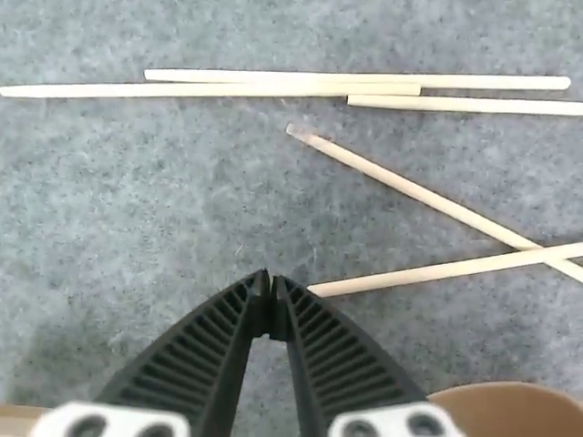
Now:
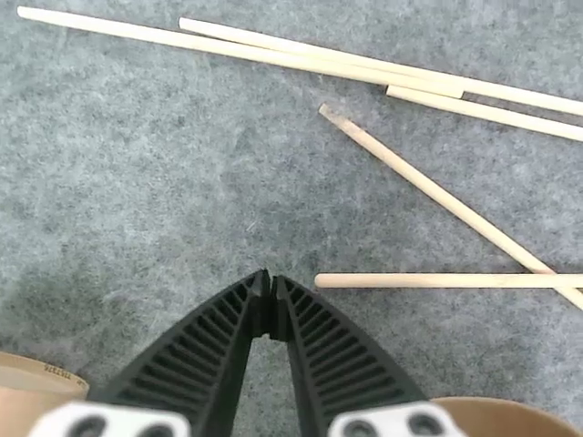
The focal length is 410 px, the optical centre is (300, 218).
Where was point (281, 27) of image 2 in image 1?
[240, 61]
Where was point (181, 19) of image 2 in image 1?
[146, 71]
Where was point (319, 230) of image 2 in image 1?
[304, 244]
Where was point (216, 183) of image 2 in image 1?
[200, 216]
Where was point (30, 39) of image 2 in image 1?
[15, 114]
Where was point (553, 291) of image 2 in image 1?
[544, 266]
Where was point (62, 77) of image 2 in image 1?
[48, 144]
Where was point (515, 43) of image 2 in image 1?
[465, 32]
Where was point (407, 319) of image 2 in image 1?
[403, 316]
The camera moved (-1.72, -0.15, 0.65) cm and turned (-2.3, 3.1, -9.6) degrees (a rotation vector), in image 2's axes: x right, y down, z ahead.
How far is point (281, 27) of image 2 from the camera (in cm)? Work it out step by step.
In image 1: (240, 61)
Lens distortion: small
Corrected for the turn = (240, 61) rotated by (2.3, -3.1, 9.6) degrees = (245, 31)
Shift in x = 245 - 281 = -36 px
Pixels from centre = 245 - 300 = -55 px
Depth = (focal length * move right - pixels from centre * move ahead) / shift = (410 * (-1.72) - (-55) * 0.65) / (-36) = (-705.2 - (-35.75)) / (-36) = -669.45 / (-36) = 18.6 cm
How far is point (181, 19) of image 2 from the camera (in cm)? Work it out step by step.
In image 1: (146, 71)
Lens distortion: small
Corrected for the turn = (146, 71) rotated by (2.3, -3.1, 9.6) degrees = (147, 22)
Shift in x = 147 - 181 = -34 px
Pixels from centre = 147 - 300 = -153 px
Depth = (focal length * move right - pixels from centre * move ahead) / shift = (410 * (-1.72) - (-153) * 0.65) / (-34) = (-705.2 - (-99.45)) / (-34) = -605.75 / (-34) = 17.8 cm
